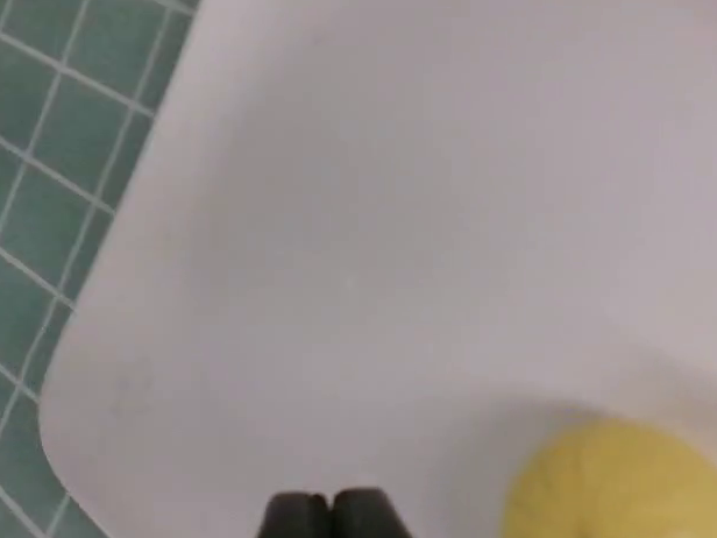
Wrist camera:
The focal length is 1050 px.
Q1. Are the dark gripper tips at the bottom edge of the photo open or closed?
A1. The gripper tips appear to be closed or very nearly closed.

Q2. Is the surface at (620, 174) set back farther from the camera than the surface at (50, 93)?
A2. no

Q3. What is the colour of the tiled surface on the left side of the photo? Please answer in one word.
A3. Green

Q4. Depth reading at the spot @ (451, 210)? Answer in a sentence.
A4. It's roughly 321 millimetres from the lens.

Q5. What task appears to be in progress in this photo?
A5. The gripper appears to be positioned over a pale board near a rounded object, possibly to pick it up, although the exact task is unclear.

